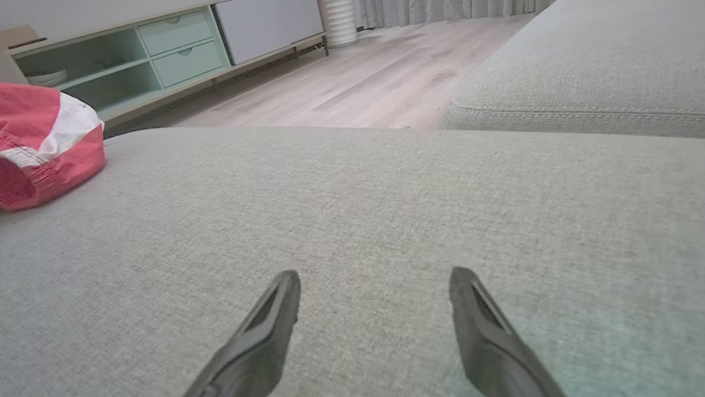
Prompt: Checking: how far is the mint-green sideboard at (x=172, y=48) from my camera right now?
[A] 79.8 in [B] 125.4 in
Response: A

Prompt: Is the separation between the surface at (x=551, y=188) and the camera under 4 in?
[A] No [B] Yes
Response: A

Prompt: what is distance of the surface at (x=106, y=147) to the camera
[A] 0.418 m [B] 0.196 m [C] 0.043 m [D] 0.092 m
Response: A

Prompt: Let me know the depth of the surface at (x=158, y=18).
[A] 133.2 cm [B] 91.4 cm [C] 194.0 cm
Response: C

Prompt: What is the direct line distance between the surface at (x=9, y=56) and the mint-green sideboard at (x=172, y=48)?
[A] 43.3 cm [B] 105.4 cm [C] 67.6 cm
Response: C

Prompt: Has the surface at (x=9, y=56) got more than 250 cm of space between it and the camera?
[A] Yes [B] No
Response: B

